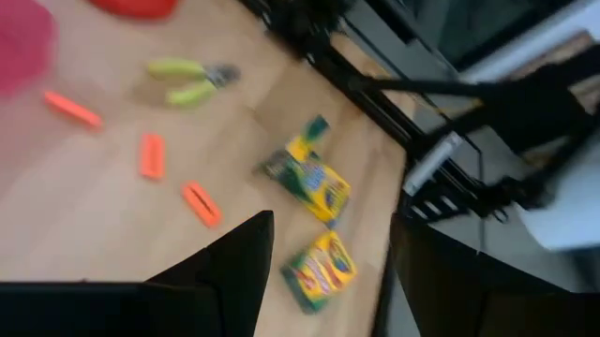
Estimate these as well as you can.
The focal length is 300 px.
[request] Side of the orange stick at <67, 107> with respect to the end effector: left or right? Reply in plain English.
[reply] Horizontally, the orange stick at <67, 107> is offset from the gripper to the left.
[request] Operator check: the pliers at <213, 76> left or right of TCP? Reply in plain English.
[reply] Horizontally, the pliers at <213, 76> is offset from the gripper to the left.
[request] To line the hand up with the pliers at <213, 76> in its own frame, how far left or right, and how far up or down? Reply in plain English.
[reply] Aligning the claw with the pliers at <213, 76> in gripper coordinates takes 14.6 centimetres to the left and 3.5 centimetres up.
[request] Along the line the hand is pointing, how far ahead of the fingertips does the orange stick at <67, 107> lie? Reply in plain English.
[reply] The axial distance from the jaws to the orange stick at <67, 107> is 22.7 centimetres.
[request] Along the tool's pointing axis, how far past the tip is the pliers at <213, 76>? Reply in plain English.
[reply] Along the tool axis, the pliers at <213, 76> sits beyond the tool tip by 37.7 centimetres.
